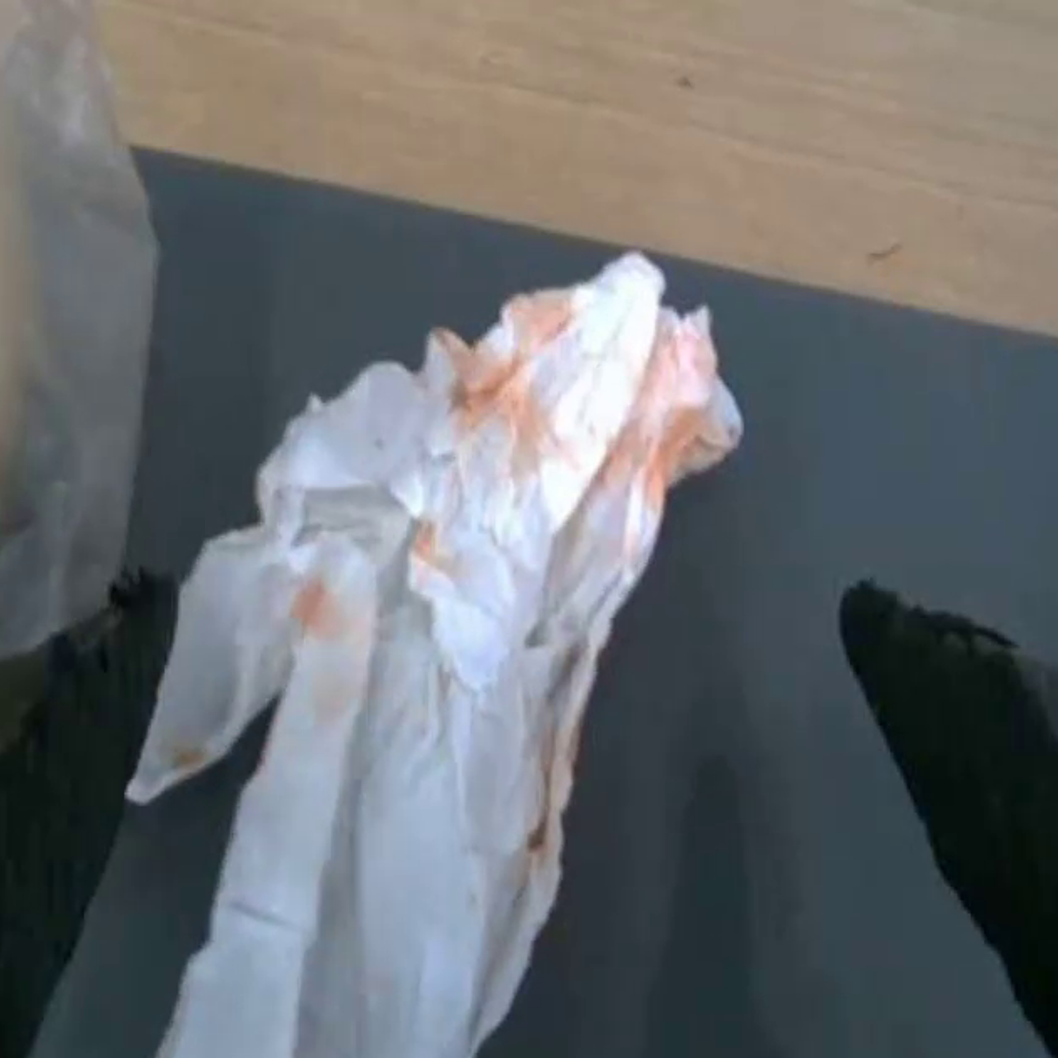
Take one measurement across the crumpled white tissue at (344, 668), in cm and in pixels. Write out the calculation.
Physical size: about 6.3 cm
Endpoints: (181, 603), (573, 760)
Apparent size = sqrt((573 - 181)^2 + (760 - 603)^2) = 422 px
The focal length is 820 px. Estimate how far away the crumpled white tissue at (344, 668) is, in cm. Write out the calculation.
Depth = focal length * physical size / apparent size = 820 * 6.3 / 422 = 12.2 cm
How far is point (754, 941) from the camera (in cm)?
13.2
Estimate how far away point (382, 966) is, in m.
0.109
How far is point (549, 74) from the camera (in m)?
0.221
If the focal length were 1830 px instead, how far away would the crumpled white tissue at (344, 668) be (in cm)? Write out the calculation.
Depth = focal length * physical size / apparent size = 1830 * 6.3 / 422 = 27.3 cm
